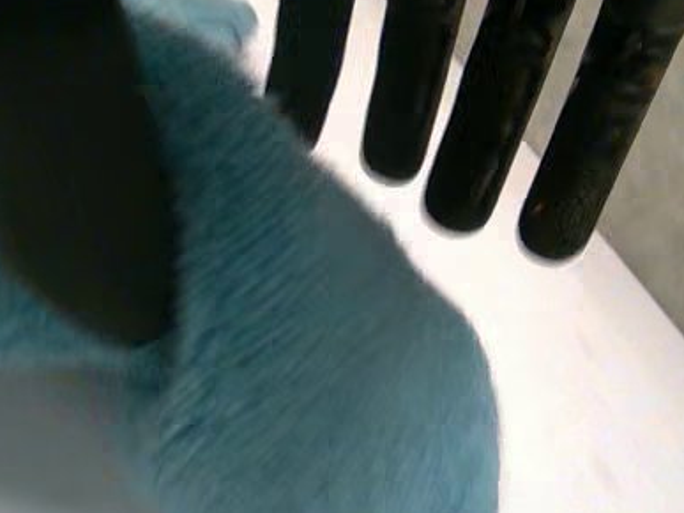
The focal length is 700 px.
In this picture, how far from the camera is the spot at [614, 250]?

Roughly 0.713 meters

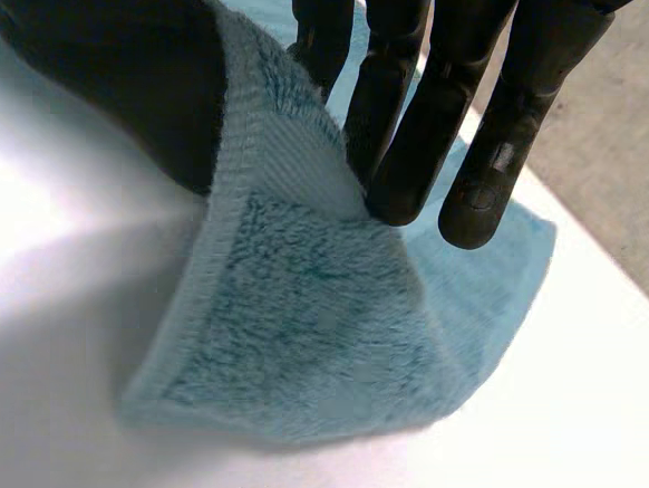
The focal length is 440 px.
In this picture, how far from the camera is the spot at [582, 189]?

Roughly 0.555 meters

